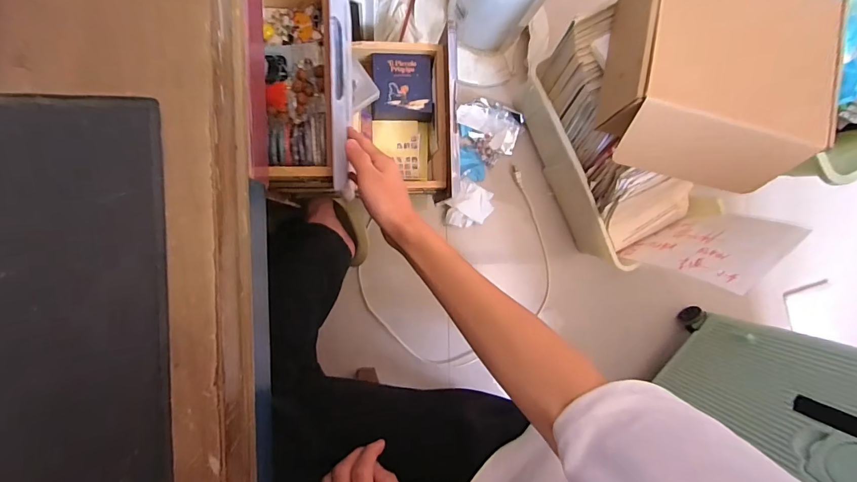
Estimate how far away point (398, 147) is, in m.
0.740
